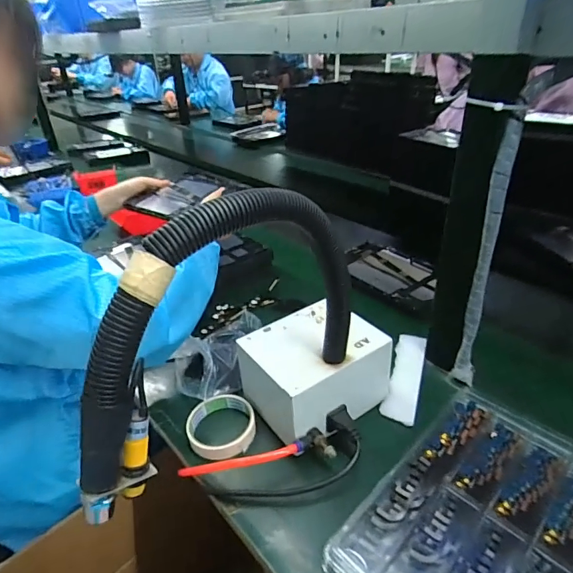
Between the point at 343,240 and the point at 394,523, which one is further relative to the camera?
the point at 343,240

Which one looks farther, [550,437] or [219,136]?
[219,136]

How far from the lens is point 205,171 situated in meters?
1.519

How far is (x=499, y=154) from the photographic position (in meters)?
0.437

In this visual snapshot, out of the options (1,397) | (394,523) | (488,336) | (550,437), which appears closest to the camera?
(394,523)

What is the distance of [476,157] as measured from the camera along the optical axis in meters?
0.452

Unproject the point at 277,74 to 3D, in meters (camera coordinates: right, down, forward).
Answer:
(-0.048, -1.136, 2.247)

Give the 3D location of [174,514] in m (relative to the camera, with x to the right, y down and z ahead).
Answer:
(-0.259, 0.528, 0.973)

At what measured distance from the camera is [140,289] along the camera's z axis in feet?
0.882

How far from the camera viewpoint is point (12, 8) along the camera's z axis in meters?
0.525

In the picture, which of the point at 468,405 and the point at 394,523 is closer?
the point at 394,523

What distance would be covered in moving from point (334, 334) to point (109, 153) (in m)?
1.757

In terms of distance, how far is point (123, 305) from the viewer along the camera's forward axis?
0.897ft

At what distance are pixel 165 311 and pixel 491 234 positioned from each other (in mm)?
400

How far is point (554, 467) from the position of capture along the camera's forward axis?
45.2 cm

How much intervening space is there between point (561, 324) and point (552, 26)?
66.3 centimetres

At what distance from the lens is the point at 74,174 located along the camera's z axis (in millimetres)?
1393

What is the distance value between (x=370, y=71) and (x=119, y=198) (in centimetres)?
94.9

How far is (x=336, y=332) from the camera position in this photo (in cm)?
47.1

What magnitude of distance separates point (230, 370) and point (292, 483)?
169mm

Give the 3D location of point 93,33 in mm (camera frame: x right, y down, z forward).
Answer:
(-554, -726, 1206)

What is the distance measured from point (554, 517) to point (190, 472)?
1.265ft

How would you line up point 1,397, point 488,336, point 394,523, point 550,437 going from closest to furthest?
point 394,523
point 550,437
point 1,397
point 488,336
